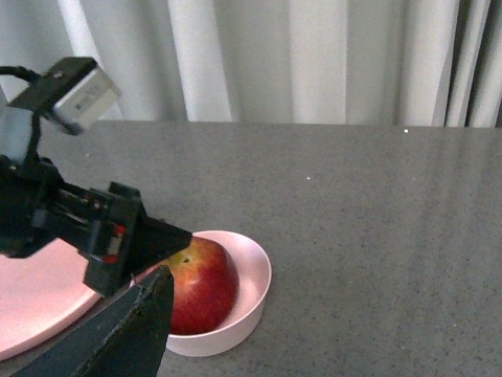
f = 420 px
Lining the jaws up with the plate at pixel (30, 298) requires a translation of 10.9 inches to the left and 8.8 inches down.
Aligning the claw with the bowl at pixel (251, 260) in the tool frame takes 2.6 inches to the left and 7.7 inches down.
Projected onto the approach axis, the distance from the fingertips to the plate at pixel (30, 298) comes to 8.2 inches.
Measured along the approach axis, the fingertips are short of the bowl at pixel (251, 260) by 9.3 inches.
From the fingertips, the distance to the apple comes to 10.0 inches.
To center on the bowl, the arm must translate left.
